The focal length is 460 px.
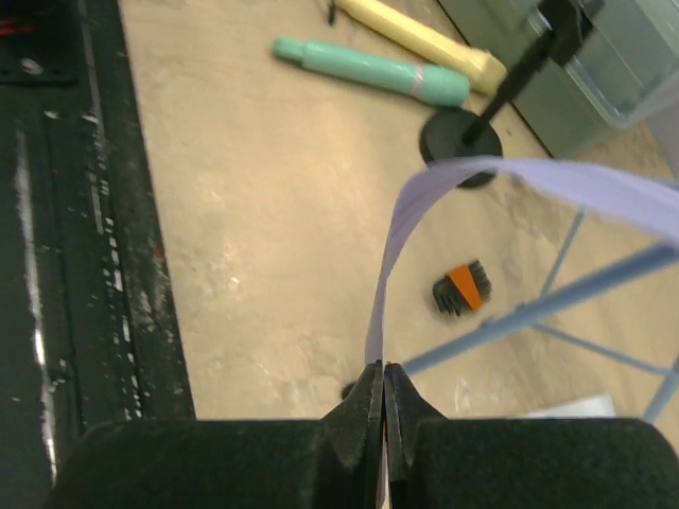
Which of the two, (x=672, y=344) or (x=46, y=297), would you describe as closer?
(x=46, y=297)

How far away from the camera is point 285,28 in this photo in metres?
0.57

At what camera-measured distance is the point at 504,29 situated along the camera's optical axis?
1.808ft

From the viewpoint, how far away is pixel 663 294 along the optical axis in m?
0.56

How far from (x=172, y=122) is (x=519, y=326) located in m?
0.40

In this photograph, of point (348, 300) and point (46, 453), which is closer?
point (46, 453)

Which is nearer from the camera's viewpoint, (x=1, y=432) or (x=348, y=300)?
(x=1, y=432)

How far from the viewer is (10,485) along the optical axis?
35.7cm

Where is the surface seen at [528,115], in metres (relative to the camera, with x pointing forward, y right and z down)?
(0.589, 0.252, -0.186)

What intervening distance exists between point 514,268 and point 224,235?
0.32 meters

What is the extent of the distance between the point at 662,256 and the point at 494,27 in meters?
0.42

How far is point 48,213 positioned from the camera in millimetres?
434

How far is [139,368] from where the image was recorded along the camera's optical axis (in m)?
0.41

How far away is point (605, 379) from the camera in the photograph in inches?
19.44

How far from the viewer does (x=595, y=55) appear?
1.579ft

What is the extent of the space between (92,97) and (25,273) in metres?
0.19

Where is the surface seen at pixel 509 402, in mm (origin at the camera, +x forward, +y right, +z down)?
(461, 178, 154)

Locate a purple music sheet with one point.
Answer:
[612,202]
